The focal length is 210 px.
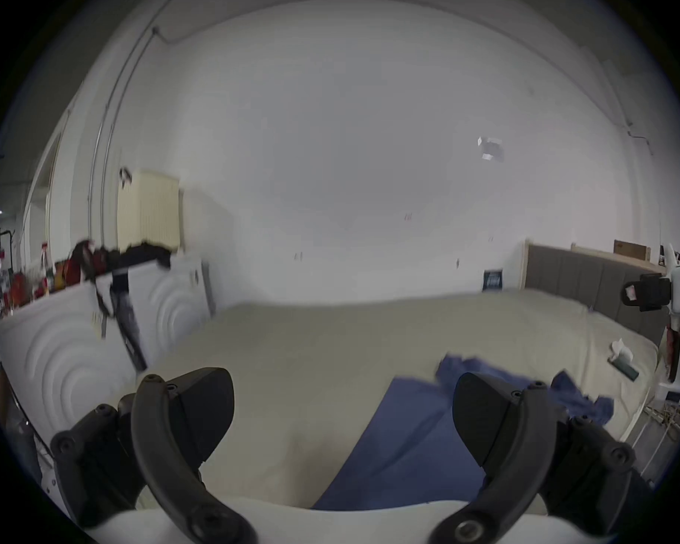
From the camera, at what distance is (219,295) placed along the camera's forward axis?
1.247m

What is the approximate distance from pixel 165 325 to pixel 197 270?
14.91 inches

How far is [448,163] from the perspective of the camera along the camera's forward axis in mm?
1074

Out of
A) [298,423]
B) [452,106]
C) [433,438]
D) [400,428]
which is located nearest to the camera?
[433,438]

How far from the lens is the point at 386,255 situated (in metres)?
1.184

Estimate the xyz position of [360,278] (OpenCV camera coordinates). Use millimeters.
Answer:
(120, 36, 1209)

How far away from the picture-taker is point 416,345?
0.676 m

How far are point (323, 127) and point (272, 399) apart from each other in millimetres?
1317

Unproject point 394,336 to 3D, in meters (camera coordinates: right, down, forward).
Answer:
(0.204, 0.244, 0.754)

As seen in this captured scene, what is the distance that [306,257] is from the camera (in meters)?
1.195

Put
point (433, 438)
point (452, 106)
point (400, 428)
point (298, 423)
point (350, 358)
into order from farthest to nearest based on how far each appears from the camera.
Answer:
point (452, 106)
point (350, 358)
point (298, 423)
point (400, 428)
point (433, 438)

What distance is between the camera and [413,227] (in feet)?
3.787

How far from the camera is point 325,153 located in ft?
3.552

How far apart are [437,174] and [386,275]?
0.693 meters

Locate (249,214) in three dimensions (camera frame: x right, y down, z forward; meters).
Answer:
(-0.543, -0.347, 1.155)

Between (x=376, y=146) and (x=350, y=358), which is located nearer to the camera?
(x=350, y=358)

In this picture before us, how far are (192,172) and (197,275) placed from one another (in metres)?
0.723

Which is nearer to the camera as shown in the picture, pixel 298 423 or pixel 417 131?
pixel 298 423

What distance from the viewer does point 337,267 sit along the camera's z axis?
1201 millimetres

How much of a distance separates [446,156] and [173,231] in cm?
172.2

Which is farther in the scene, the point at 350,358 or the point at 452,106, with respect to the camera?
the point at 452,106

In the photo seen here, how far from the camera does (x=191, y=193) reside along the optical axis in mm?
1124

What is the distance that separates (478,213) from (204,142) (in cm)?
186.6
